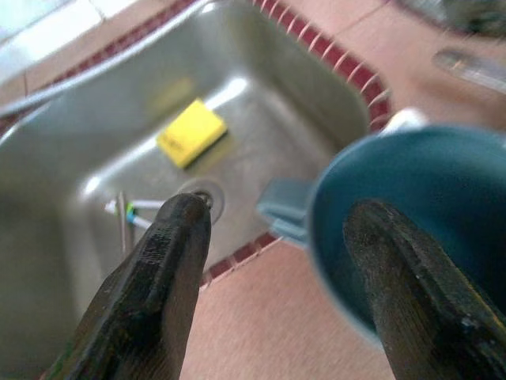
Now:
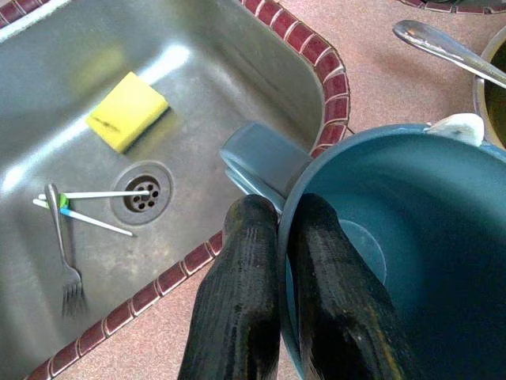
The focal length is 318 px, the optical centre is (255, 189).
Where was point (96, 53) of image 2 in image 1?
[170, 82]
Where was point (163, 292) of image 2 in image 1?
[211, 282]
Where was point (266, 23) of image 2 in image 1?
[318, 57]
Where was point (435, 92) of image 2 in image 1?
[476, 114]
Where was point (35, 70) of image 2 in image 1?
[121, 96]
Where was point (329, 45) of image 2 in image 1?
[375, 73]
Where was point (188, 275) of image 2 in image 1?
[233, 269]
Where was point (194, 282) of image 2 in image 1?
[238, 274]
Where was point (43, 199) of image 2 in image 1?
[114, 205]
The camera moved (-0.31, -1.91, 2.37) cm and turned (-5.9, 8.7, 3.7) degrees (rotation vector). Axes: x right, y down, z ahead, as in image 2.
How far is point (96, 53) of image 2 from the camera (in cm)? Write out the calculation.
Match in image 1: (170, 82)
Lens distortion: small
Corrected for the turn = (170, 82) rotated by (5.9, -8.7, -3.7) degrees = (102, 45)
Shift in y = 45 − 53 = -8 px, too small to triangulate
Estimated depth ≈ 37.5 cm
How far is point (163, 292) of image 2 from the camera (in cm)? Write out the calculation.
Match in image 1: (211, 282)
Lens distortion: small
Corrected for the turn = (211, 282) rotated by (5.9, -8.7, -3.7) degrees = (167, 254)
Shift in y = 254 − 292 = -38 px
Pixels from centre = 254 − 189 = 65 px
Depth = (focal length × move down − pixels from centre × move ahead) / shift = (318 × (-1.91) − 65 × 2.37) / (-38) = (-607.38 − 154.05) / (-38) = -761.43 / (-38) = 20.0 cm
